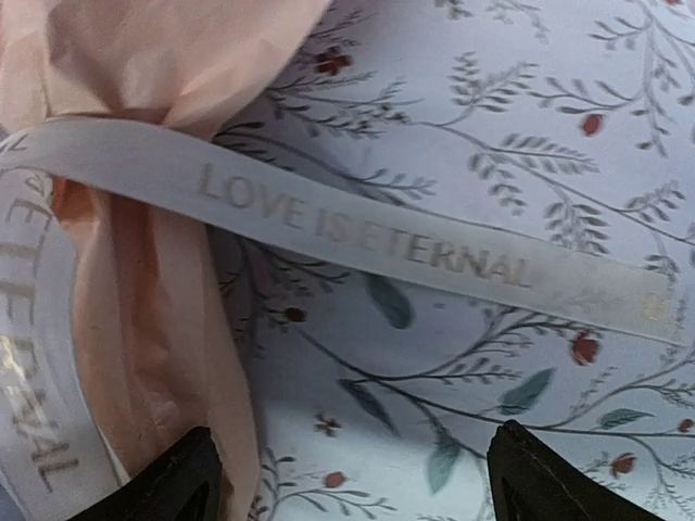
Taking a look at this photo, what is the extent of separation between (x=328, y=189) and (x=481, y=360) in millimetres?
81

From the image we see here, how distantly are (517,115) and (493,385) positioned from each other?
0.313 feet

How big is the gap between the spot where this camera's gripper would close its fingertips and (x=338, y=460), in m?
0.05

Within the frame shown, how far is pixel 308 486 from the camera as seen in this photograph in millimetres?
134

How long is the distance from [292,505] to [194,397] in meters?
0.08

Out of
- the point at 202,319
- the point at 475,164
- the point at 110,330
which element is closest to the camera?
the point at 110,330

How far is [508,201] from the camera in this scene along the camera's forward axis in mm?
116

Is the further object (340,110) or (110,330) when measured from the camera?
(340,110)

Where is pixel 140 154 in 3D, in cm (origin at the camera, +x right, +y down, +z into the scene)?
(-5.5, -2.7, 8.4)

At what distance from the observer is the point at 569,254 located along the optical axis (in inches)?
4.36

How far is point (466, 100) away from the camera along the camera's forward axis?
4.71 inches

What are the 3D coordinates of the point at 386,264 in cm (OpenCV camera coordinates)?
(1.3, 0.2, 12.7)

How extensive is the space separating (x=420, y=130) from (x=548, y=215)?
0.05 meters

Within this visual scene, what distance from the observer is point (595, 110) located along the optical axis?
10.7cm

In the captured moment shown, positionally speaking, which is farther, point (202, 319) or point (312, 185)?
point (312, 185)

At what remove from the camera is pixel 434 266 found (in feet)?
0.40

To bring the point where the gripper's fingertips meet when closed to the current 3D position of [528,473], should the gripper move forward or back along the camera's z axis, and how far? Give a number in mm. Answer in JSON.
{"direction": "back", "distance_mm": 22}

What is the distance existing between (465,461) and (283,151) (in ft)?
0.45

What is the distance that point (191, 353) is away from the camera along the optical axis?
0.314 ft

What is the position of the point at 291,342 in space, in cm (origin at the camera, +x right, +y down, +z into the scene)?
(-2.2, 3.2, 13.6)

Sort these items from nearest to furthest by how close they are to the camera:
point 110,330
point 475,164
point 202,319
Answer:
point 110,330 < point 202,319 < point 475,164

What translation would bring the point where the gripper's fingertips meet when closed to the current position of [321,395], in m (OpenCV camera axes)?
(-0.012, -0.001, 0.039)

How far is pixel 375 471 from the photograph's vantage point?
0.13 m

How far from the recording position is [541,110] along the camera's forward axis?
0.370 ft

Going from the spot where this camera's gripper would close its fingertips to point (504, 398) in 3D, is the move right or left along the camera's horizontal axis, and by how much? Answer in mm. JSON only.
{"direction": "right", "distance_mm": 53}

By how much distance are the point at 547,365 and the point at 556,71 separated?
107mm

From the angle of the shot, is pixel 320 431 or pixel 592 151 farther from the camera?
pixel 320 431
